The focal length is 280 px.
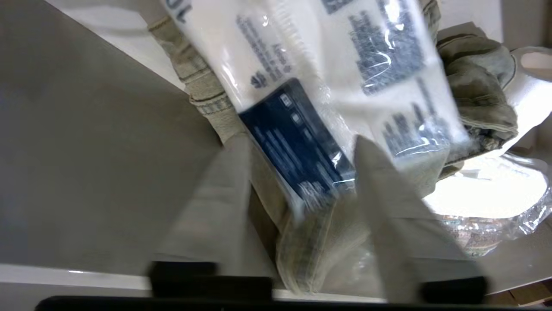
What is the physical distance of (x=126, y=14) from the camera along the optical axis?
0.630ft

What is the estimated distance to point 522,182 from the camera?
0.370 metres

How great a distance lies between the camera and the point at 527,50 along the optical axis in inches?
9.70

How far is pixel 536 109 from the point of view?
26.4cm
